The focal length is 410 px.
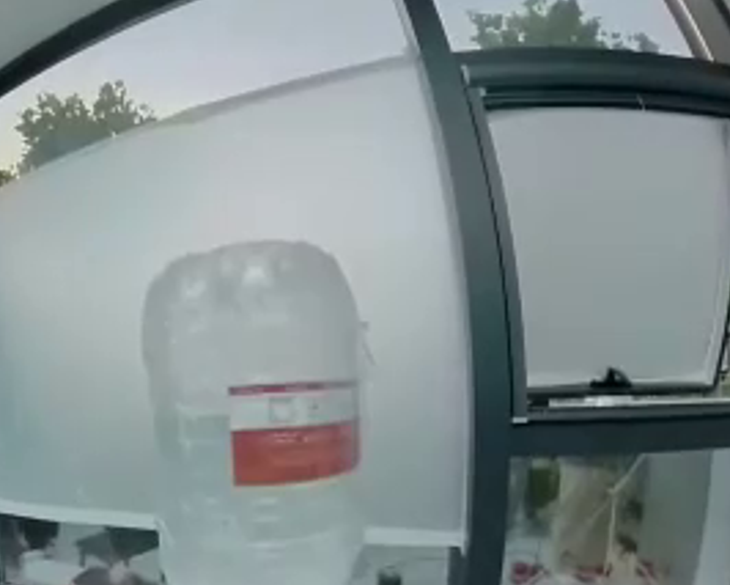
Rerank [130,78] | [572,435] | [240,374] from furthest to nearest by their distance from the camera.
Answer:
[130,78]
[572,435]
[240,374]

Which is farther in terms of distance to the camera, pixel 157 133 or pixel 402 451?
pixel 157 133

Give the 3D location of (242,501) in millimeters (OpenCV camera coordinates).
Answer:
(-108, 199, 354)

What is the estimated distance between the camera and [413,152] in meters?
1.088

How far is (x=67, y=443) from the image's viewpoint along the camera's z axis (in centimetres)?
97.3

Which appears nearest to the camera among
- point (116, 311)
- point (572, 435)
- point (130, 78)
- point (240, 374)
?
point (240, 374)

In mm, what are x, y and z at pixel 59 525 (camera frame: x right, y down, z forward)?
(-964, 745, 949)

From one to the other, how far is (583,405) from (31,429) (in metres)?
1.596

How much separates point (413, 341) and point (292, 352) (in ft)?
2.036

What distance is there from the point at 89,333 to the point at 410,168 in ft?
3.242

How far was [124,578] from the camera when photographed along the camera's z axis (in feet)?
3.007

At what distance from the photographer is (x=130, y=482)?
0.944 m

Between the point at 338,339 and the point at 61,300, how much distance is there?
109.2 cm

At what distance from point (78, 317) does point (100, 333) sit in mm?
107

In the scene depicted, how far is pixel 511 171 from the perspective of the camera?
1.098m

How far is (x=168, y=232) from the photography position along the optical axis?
1.088 meters

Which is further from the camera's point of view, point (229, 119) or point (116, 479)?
point (229, 119)

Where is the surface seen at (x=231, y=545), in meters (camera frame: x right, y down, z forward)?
(-0.117, 0.247, 0.345)

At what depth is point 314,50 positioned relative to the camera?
46.82 inches

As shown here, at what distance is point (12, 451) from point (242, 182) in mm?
1170

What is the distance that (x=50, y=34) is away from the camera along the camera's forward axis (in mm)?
1275

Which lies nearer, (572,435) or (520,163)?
(572,435)

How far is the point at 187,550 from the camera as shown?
1.133 feet
